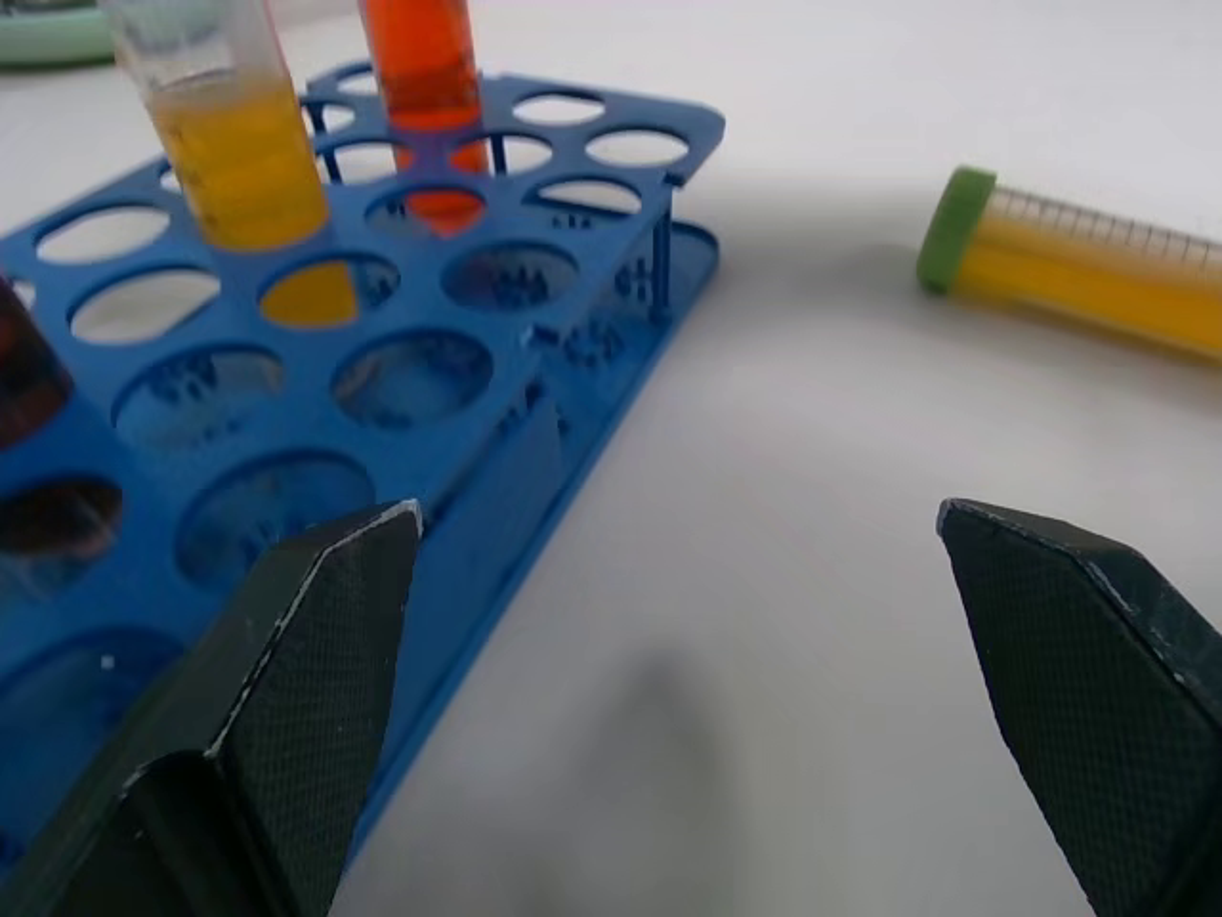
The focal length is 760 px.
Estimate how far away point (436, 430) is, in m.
0.122
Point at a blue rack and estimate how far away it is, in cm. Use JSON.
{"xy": [493, 358], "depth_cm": 13.5}
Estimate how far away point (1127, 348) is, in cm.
20.1
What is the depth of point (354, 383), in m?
0.141
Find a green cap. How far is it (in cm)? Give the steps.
Location: (969, 190)
Edge pixels: (926, 286), (977, 171)
Span in pixels = sqrt((977 - 926)^2 + (286 - 171)^2) = 126 px
Physical span: about 3.4 cm
Distance = focal length * physical span / span in pixels = 760 * 3.4 / 126 = 20.5 cm
